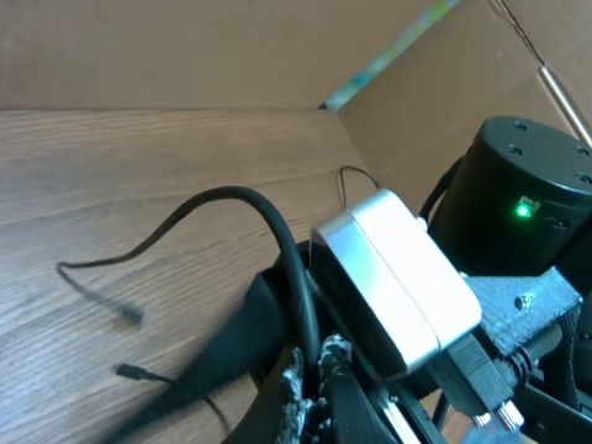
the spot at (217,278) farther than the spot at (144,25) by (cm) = 10.1
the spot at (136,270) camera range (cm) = 55.8
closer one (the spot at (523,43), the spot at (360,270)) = spot at (360,270)
